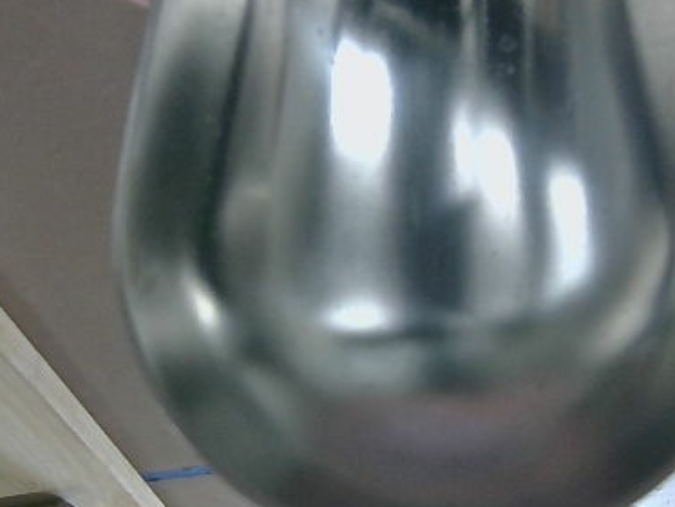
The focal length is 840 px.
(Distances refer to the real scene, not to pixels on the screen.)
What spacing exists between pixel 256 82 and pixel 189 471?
39.1 cm

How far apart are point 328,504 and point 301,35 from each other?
5.7 centimetres

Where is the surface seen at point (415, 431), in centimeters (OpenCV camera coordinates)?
(0.9, 2.1, 9.5)

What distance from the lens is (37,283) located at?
1.117ft

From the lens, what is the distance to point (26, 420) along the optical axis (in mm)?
384

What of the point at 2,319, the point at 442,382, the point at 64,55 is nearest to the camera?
the point at 442,382

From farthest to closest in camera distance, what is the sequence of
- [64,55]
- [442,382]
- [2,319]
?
[2,319], [64,55], [442,382]

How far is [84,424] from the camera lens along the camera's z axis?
0.40 metres

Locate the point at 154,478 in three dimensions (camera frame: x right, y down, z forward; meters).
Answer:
(-0.103, 0.127, 0.466)

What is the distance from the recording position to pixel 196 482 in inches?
18.66

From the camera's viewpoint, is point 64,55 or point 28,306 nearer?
point 64,55

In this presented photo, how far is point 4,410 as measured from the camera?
37.6cm

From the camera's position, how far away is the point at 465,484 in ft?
0.31

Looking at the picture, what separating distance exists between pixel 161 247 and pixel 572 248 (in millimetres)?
51

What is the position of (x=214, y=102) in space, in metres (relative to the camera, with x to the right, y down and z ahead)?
(-0.016, -0.019, 0.109)

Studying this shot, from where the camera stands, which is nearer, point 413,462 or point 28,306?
point 413,462

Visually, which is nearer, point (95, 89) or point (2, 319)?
point (95, 89)

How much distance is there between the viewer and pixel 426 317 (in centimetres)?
9.3

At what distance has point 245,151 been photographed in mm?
104

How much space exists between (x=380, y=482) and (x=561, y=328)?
1.09 inches

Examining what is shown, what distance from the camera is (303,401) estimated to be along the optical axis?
96mm
